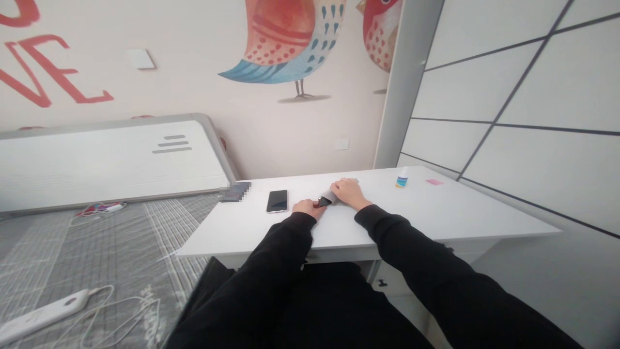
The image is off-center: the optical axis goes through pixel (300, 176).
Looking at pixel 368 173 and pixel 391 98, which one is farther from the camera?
pixel 391 98

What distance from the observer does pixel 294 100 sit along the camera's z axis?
86.0cm

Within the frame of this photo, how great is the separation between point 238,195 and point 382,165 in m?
0.961

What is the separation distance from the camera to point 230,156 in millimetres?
1033

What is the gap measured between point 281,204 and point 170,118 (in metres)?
0.831

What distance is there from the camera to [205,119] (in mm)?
774

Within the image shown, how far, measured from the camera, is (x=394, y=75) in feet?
2.531

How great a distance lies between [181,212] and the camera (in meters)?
0.827

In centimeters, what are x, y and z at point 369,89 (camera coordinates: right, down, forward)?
(38.9, -65.2, 86.6)

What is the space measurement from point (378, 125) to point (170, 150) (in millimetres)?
1224

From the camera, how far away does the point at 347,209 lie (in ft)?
1.586

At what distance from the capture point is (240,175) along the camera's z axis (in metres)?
1.060

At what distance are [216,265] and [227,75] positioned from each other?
3.555ft

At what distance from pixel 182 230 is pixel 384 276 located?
0.862 m

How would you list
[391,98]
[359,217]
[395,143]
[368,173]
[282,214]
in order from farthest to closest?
[395,143]
[391,98]
[368,173]
[282,214]
[359,217]

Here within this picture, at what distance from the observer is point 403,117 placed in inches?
32.28

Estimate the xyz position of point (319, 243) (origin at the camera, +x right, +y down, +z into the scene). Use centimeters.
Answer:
(4.7, 21.4, 37.3)

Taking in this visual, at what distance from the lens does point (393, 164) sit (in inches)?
39.38

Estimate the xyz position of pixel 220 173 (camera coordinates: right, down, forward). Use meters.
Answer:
(-0.468, -0.029, 0.896)

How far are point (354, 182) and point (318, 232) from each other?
0.741 ft

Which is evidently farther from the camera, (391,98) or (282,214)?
(391,98)

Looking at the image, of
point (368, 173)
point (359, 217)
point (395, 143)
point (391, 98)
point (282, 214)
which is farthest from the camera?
point (395, 143)

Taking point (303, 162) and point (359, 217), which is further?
point (303, 162)
